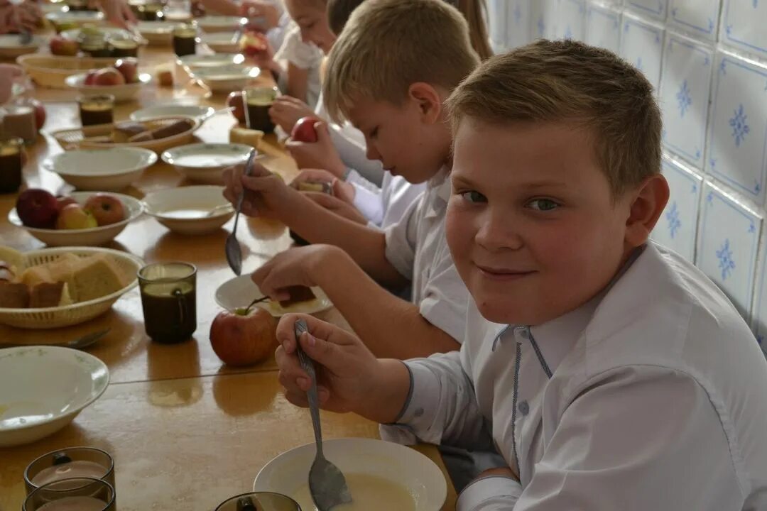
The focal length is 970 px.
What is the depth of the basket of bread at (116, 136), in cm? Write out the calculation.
Opposite edges: (53, 138), (201, 123)
Real size ≈ 37.9 cm
Size in pixels = √((201 - 53)² + (138 - 123)²) = 149 px
Distance from the camera = focal length × real size / size in pixels = 970 × 37.9 / 149 = 246.7 cm
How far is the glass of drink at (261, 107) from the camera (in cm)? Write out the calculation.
Opposite edges: (265, 87), (265, 133)
Real size ≈ 12.9 cm
Size in pixels = 133 - 87 = 46 px
Distance from the camera = focal length × real size / size in pixels = 970 × 12.9 / 46 = 272.0 cm
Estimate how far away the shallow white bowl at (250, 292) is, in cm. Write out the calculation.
Opposite edges: (215, 290), (332, 306)
Real size ≈ 19.7 cm
Size in pixels = √((332 - 215)² + (306 - 290)²) = 118 px
Distance from the camera = focal length × real size / size in pixels = 970 × 19.7 / 118 = 161.9 cm
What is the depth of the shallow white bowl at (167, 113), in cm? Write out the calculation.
Opposite edges: (134, 111), (215, 112)
Real size ≈ 23.2 cm
Size in pixels = √((215 - 134)² + (112 - 111)²) = 81 px
Distance from the camera = focal length × real size / size in pixels = 970 × 23.2 / 81 = 277.8 cm
